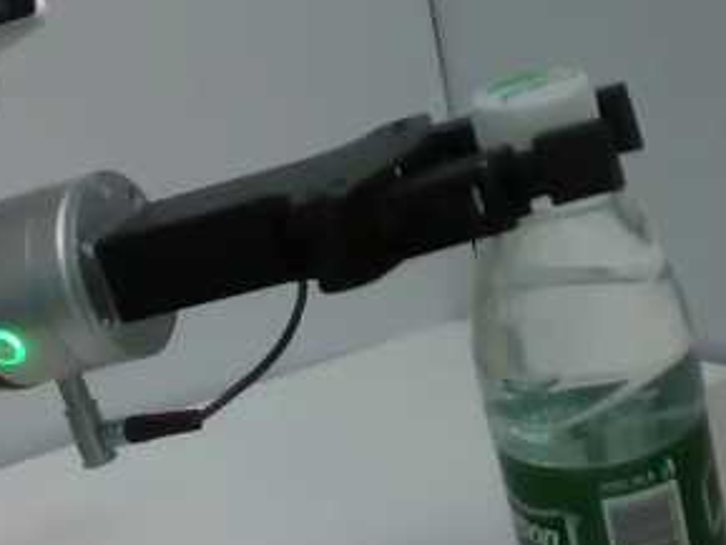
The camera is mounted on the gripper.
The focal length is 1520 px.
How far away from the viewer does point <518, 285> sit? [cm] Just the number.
43.8
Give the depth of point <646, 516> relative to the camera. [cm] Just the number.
42.6
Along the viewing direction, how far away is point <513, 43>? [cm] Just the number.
88.2
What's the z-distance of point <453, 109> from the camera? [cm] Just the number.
96.1
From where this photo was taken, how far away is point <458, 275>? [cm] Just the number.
99.9
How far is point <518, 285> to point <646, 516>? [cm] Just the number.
7.3
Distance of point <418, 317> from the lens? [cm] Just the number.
98.9
